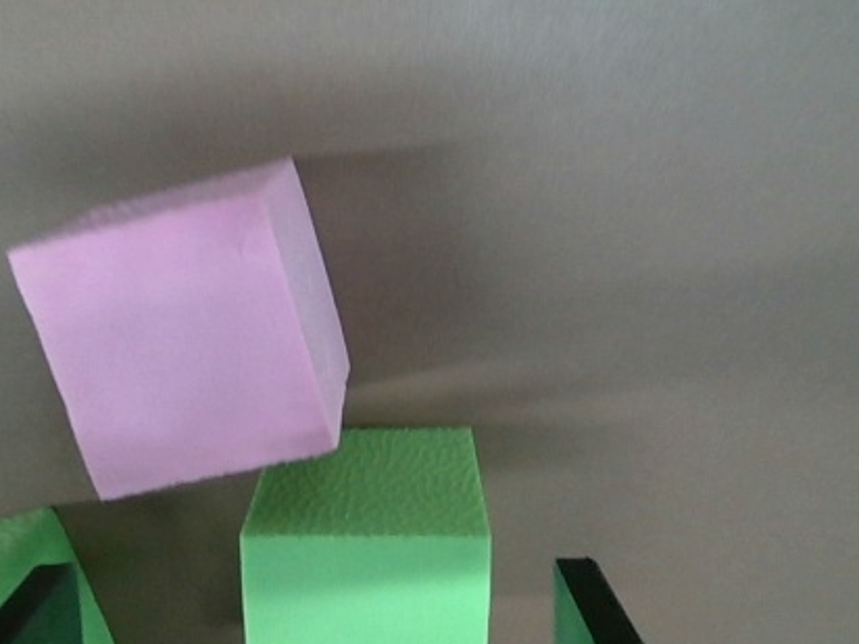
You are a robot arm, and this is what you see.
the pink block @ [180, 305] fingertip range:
6.3 centimetres.
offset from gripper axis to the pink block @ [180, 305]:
3.1 centimetres left, then 5.2 centimetres up.
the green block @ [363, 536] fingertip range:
3.3 centimetres.
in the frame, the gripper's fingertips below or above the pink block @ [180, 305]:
Below.
